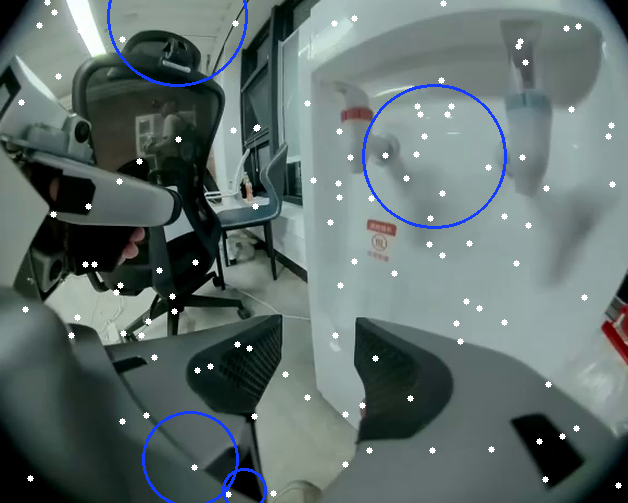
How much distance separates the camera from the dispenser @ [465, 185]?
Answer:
8.8 cm.
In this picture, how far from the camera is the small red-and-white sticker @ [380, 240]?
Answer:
16.6 cm.
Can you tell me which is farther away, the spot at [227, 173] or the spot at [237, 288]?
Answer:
The spot at [227, 173].
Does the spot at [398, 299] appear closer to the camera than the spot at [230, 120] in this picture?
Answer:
Yep.
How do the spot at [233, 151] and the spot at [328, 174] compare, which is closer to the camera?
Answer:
The spot at [328, 174].
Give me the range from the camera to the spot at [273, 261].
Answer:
101.1 cm.
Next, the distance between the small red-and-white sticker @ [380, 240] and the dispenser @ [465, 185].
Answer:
9.6 cm.
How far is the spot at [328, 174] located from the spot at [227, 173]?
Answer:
245.5 cm.
